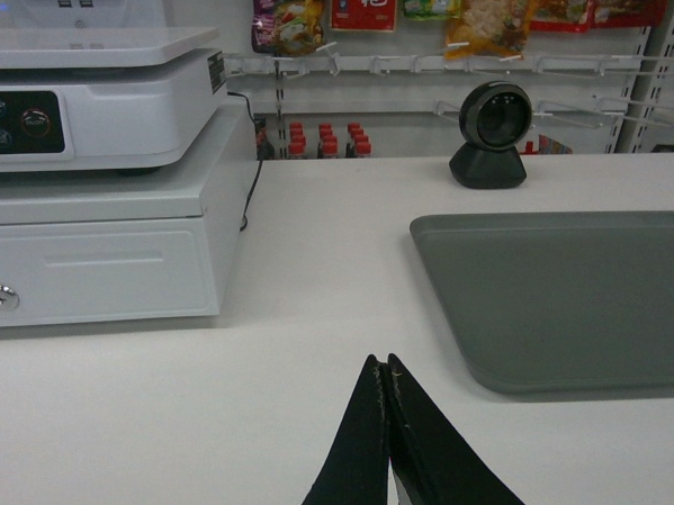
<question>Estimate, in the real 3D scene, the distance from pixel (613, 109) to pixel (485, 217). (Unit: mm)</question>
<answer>943 mm</answer>
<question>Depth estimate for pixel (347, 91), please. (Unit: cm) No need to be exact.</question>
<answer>114 cm</answer>
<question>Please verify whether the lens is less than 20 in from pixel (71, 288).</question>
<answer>Yes</answer>
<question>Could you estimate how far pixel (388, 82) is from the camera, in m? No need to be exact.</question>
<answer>1.13 m</answer>
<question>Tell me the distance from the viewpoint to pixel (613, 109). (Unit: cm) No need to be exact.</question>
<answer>118 cm</answer>
